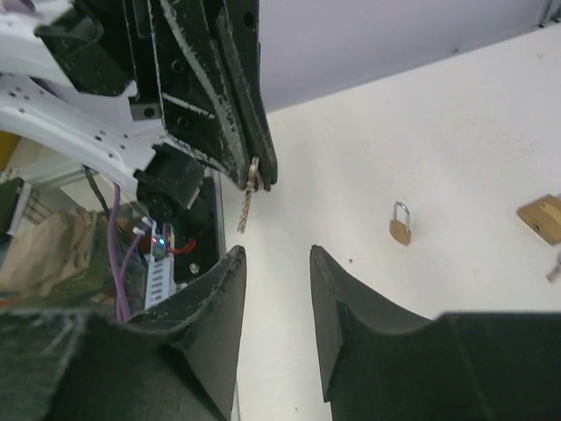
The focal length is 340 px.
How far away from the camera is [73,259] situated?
32.16 inches

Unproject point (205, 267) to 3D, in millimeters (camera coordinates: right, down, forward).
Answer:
(-110, 78, 493)

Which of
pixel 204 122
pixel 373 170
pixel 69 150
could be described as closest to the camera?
pixel 204 122

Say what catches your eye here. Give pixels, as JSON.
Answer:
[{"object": "small silver key", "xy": [247, 206]}]

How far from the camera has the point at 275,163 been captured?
0.496 ft

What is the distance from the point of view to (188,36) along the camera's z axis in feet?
0.50

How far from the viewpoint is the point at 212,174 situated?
61.6cm

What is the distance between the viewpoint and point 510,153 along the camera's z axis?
0.49m

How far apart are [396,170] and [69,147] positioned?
0.45 metres

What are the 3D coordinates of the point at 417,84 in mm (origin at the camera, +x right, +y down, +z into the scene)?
(254, -240, 633)

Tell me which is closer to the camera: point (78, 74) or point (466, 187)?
point (78, 74)

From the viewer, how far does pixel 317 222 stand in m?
0.50

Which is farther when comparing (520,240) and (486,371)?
(520,240)

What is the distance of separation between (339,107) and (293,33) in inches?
6.63

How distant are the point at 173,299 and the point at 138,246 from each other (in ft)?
1.72

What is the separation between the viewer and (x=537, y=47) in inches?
24.22

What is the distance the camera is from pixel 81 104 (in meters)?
0.69

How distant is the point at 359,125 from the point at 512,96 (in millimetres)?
251
